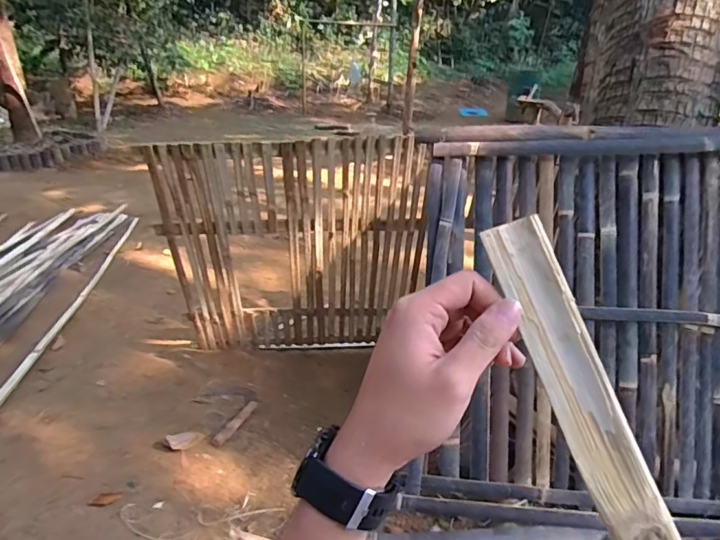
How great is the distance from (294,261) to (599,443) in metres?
1.480

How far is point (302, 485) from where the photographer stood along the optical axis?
0.265 m

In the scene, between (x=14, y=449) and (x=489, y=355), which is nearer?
(x=489, y=355)

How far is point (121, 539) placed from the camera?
1.052 m

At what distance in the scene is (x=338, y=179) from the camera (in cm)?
149.7

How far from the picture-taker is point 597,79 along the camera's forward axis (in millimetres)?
1266

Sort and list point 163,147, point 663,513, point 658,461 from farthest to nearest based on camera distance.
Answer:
1. point 163,147
2. point 658,461
3. point 663,513

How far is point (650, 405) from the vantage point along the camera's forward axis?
1107 millimetres

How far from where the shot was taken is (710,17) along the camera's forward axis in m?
1.120

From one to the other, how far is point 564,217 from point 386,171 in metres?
0.555

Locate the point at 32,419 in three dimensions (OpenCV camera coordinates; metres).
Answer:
(-0.979, 0.449, 1.471)

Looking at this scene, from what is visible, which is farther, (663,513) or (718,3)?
(718,3)

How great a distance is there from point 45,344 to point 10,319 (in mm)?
318

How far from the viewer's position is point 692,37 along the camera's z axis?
1.117m

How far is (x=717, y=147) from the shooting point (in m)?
1.083

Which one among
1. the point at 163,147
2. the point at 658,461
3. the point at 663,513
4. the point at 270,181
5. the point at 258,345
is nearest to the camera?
the point at 663,513

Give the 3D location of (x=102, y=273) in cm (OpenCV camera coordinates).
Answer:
(-135.1, 2.2, 260.4)

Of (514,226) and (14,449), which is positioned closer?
(514,226)

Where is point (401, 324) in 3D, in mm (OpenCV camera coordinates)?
(23, 30, 265)

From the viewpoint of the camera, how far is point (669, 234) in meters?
1.124

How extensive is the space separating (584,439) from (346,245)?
1.419m

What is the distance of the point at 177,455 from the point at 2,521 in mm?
388

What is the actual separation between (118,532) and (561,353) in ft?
3.796
